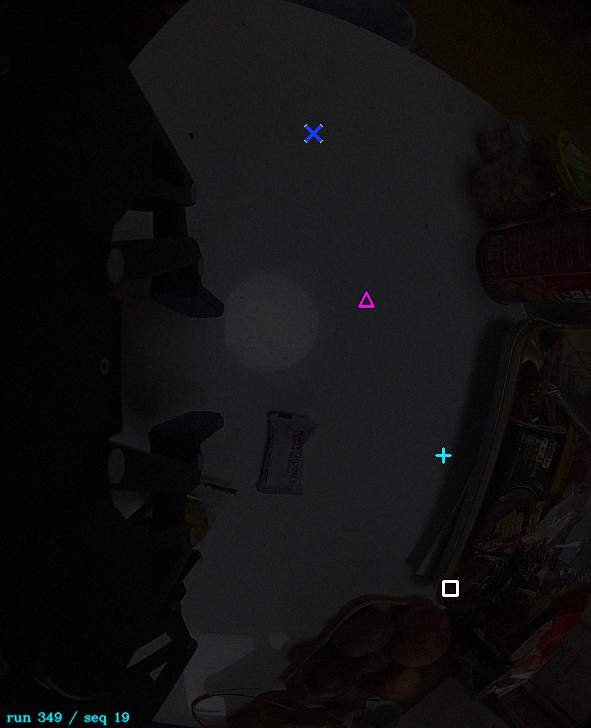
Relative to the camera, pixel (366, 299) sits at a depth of 256 mm.
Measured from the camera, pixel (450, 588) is 256 mm away.
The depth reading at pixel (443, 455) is 294 mm.
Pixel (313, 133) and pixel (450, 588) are 432 mm apart.
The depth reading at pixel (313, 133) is 229 mm.
